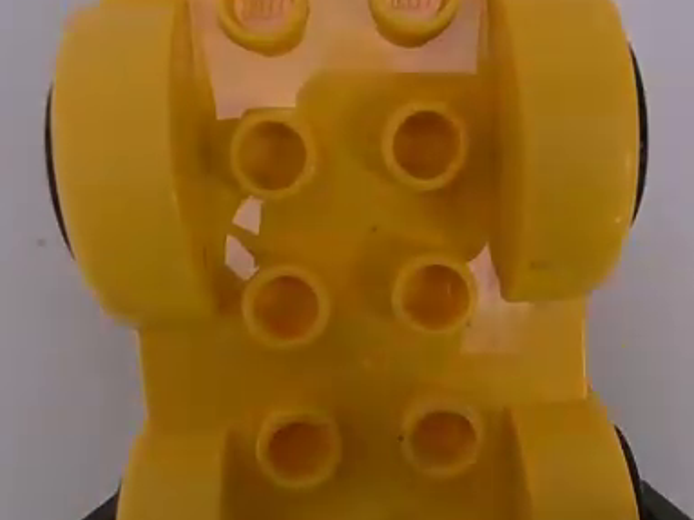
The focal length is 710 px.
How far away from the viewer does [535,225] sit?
0.066 metres

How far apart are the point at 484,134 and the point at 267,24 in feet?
0.082

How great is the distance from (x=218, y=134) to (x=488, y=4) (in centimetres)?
3.1

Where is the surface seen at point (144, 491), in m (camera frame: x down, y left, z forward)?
(0.024, 0.021, 0.073)

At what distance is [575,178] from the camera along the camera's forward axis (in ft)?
0.212

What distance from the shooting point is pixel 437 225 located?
74 mm

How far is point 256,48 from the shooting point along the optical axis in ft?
0.236

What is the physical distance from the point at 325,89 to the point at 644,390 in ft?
0.238

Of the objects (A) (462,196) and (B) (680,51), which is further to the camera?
(B) (680,51)

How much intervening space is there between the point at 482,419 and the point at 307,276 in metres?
0.025

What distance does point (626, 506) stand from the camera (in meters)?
0.070

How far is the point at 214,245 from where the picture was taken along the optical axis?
75 mm

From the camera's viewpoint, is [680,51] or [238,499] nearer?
[238,499]

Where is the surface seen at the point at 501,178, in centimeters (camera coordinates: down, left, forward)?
(-0.8, -1.5, 7.1)

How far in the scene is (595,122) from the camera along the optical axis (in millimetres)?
64

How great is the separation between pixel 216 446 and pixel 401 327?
0.023m

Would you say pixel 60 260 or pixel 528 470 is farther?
pixel 60 260

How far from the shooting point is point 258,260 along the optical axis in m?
0.076

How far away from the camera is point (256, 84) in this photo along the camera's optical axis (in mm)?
74

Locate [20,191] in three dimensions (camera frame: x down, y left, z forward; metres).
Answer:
(-0.011, 0.050, 0.111)
